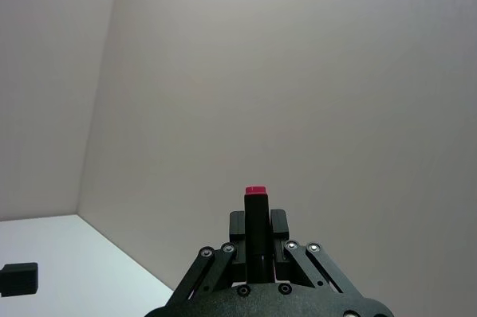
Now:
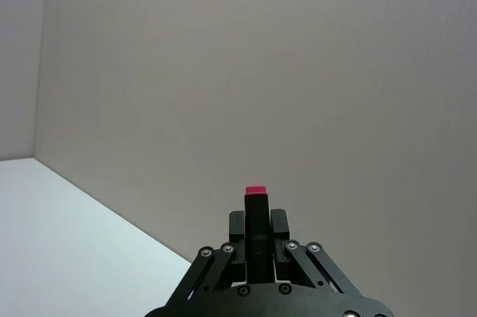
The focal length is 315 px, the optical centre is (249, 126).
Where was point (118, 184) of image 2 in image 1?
[145, 239]
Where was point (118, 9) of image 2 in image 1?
[152, 93]
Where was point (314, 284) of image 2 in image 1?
on the gripper
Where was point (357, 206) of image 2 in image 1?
[336, 258]
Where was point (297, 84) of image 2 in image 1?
[285, 153]
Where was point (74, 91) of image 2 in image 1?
[115, 158]
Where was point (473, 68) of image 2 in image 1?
[412, 142]
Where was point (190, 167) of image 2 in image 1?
[204, 224]
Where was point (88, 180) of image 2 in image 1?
[121, 235]
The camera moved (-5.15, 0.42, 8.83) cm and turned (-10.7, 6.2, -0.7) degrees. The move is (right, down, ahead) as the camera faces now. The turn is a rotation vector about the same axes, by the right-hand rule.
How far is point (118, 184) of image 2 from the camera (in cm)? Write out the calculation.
Same point in image 1: (145, 239)
Lens distortion: small
Without the rotation = (145, 239) rotated by (10.7, -6.2, 0.7) degrees = (111, 178)
Disparity in x = 111 - 118 = -7 px, too small to triangulate
Depth: about 55.1 cm
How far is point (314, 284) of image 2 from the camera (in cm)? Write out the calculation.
Same point in image 1: it moves with the camera, so can't triangulate
Depth: about 11.5 cm
